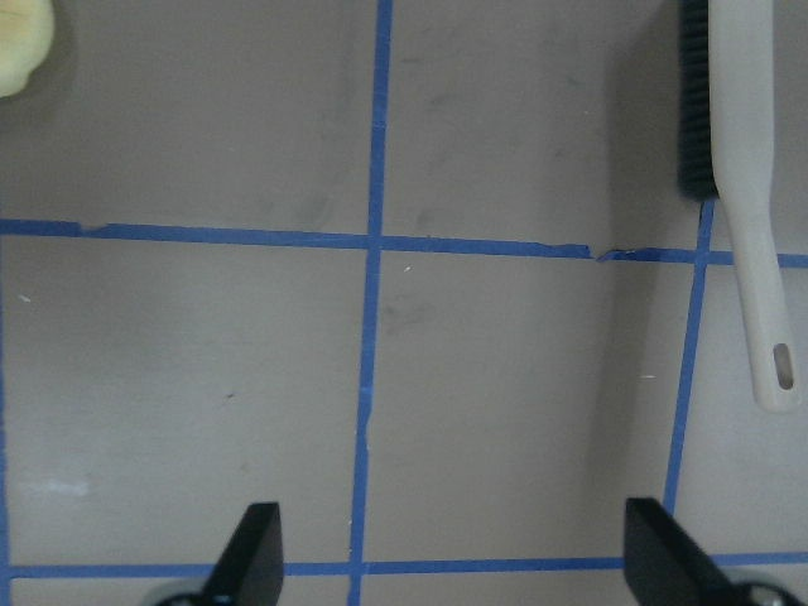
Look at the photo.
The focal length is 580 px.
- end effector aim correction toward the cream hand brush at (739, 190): Right 19.6 cm; up 11.0 cm
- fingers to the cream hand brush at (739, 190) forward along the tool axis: 21.5 cm
